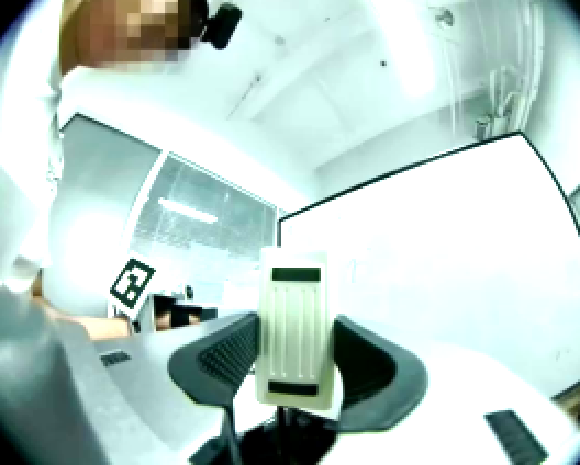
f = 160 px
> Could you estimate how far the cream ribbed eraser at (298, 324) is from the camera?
0.09 metres
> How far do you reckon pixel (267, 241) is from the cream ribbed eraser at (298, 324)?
1.61 metres
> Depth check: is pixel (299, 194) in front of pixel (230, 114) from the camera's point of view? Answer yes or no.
No
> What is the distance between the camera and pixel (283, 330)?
0.09 metres
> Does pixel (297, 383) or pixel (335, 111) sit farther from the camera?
Pixel (335, 111)
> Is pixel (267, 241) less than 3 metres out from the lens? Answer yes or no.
Yes
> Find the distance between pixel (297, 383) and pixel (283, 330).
0.04 metres
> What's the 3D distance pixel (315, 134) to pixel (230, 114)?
1.35 metres
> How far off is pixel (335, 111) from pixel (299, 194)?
1.38 metres
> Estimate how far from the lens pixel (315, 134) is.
2.37 metres
